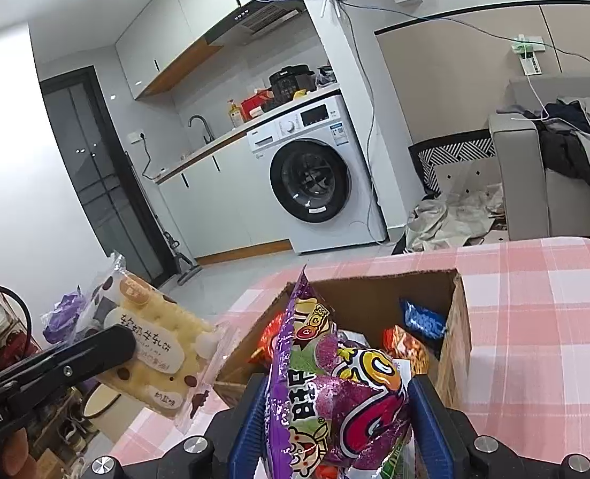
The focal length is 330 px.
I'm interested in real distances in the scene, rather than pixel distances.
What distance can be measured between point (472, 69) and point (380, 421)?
241.7 centimetres

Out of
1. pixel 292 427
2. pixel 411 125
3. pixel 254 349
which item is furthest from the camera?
pixel 411 125

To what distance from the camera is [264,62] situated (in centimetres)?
255.3

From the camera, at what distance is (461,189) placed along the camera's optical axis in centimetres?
222.0

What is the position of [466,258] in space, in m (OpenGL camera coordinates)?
(0.308, -0.025, -0.539)

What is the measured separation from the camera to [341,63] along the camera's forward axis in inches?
69.71

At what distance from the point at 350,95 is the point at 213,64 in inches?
65.77

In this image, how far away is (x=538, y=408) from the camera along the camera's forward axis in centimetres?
22.4

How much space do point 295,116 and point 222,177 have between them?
873 mm

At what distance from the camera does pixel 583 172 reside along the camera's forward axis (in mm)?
1034

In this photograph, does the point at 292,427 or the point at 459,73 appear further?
the point at 459,73

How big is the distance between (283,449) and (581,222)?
68.50 inches

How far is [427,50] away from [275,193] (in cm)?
150.4

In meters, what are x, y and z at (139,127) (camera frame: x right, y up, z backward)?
(-1.547, 1.158, -2.878)

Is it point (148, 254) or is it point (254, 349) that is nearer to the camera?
point (254, 349)

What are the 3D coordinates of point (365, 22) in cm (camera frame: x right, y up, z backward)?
(42.3, 158.8, -194.8)

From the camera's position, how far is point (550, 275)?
396 mm

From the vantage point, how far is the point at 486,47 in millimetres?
1674

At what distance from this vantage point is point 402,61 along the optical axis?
2062mm

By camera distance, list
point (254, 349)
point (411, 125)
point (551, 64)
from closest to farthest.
1. point (254, 349)
2. point (551, 64)
3. point (411, 125)

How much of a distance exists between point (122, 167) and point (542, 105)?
3.305 meters

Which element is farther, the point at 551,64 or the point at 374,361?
the point at 551,64

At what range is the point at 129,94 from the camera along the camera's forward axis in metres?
2.773
